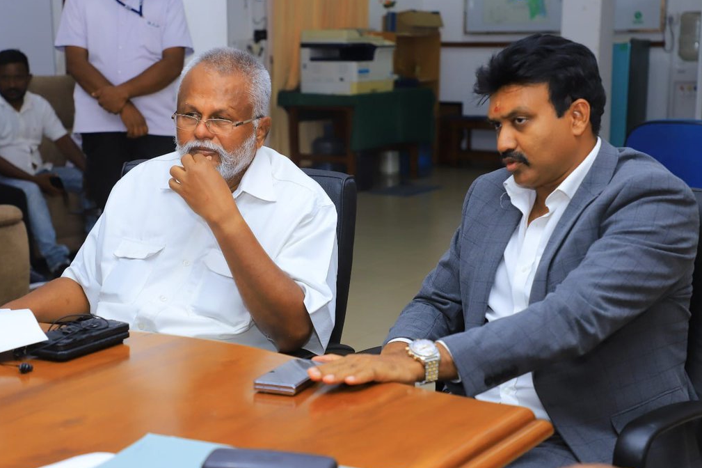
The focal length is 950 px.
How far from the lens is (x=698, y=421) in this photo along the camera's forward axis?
64.2 inches

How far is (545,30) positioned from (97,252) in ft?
26.3

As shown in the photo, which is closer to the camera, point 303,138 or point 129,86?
point 129,86

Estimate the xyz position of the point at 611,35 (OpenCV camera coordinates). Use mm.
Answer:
(1918, -1464, 7019)

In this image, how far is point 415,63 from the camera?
9.73 m

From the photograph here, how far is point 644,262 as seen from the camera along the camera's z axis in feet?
5.25

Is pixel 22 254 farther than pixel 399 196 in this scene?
No

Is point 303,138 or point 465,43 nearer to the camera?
point 303,138

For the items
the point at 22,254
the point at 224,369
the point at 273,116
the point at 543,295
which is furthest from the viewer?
the point at 273,116

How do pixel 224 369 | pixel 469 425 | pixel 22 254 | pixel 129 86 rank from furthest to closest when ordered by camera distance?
pixel 129 86 → pixel 22 254 → pixel 224 369 → pixel 469 425

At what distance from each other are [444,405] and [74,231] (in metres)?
4.57

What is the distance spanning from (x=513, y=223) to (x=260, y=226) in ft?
1.79

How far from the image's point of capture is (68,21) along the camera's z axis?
426cm

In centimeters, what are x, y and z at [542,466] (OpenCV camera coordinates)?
(33, 40, 163)

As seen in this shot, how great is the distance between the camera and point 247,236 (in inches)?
74.3

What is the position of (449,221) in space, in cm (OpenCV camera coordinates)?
(70, -9, 677)

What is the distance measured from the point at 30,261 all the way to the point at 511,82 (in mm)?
4054

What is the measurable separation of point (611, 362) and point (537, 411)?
18 cm

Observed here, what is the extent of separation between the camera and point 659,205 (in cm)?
164

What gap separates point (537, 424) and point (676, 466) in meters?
0.47

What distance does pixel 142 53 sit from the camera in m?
4.25

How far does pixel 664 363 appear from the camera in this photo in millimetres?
1668

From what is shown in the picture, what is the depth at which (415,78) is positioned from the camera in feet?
31.0
